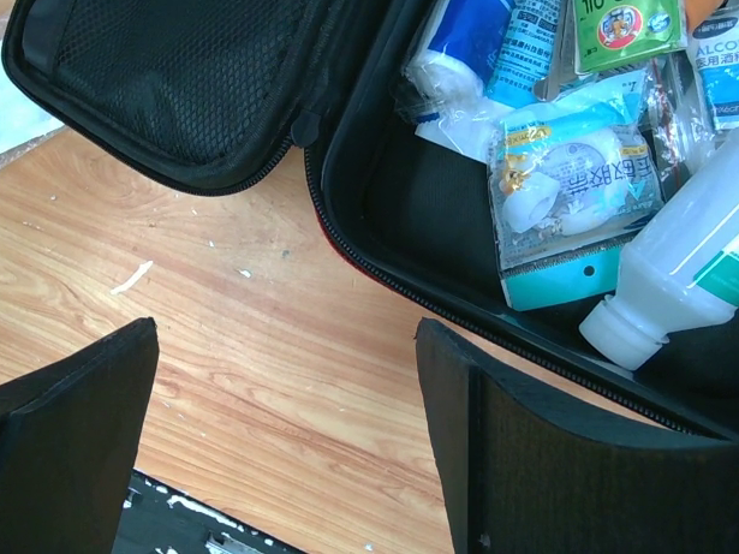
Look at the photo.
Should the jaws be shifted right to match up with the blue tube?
Yes
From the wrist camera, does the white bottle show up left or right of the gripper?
Right
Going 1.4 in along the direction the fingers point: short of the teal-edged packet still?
Yes
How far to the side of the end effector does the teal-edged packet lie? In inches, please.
4.7 in right
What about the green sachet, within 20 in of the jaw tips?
Yes
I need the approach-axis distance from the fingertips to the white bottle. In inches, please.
About 1.6 in
